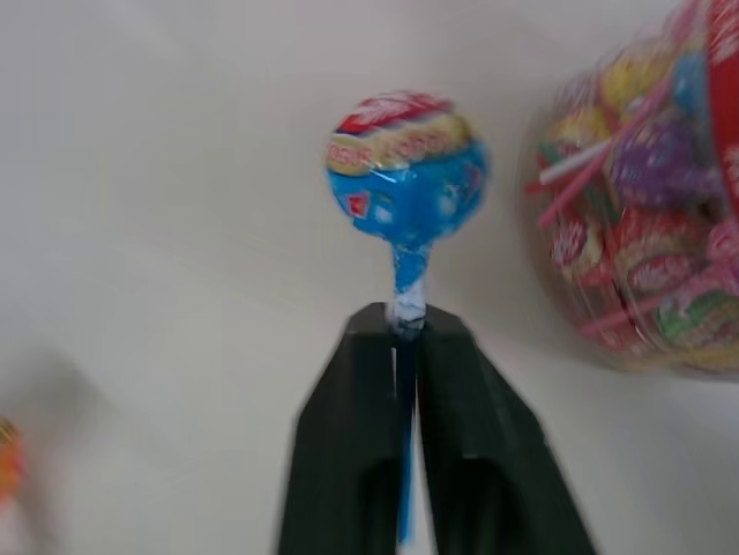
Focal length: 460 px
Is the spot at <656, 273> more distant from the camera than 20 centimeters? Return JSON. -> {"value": false}
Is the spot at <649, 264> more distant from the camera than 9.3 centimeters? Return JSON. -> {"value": true}
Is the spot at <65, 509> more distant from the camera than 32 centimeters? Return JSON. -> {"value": false}
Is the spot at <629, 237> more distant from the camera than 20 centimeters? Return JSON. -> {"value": false}
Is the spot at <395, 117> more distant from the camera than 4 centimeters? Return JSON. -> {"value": true}
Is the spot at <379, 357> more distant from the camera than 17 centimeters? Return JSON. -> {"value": false}
